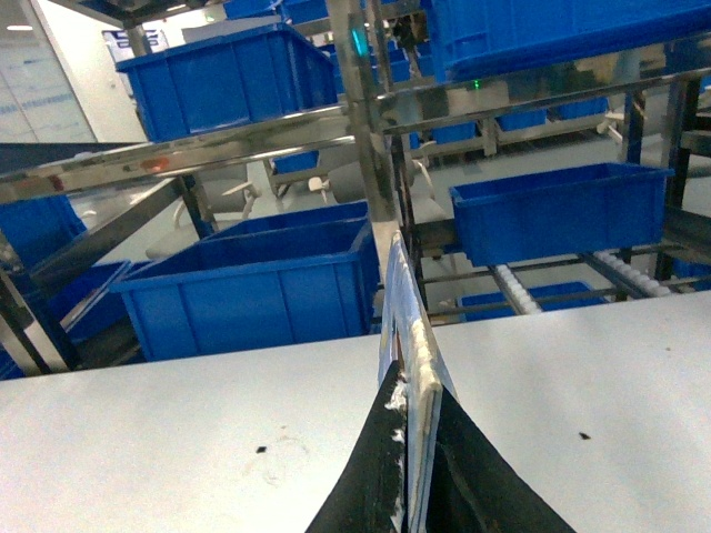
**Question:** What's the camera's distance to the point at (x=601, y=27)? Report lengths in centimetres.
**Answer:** 49.7 cm

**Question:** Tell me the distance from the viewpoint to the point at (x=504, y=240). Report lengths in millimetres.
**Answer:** 1063 mm

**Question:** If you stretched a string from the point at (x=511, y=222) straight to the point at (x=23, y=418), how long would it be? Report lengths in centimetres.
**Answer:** 100.9 cm

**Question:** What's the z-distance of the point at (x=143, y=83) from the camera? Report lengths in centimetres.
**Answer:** 84.5 cm

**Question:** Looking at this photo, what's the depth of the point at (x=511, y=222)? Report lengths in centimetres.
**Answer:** 104.5 cm

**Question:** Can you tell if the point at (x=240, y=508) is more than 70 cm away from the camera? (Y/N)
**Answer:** N

